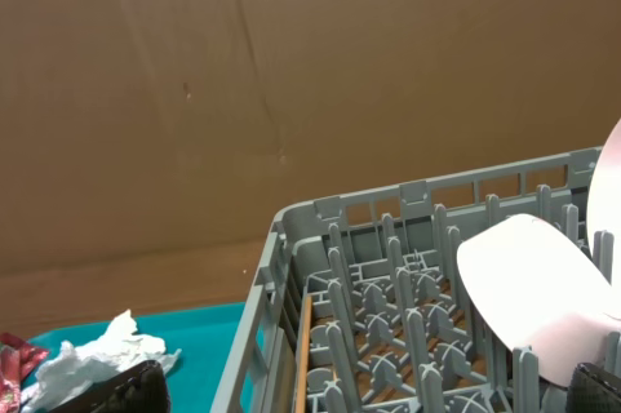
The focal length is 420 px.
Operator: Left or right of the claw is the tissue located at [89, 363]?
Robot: Easy: left.
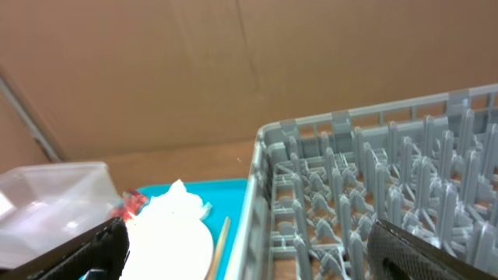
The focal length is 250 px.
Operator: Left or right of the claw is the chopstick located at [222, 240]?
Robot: Easy: left.
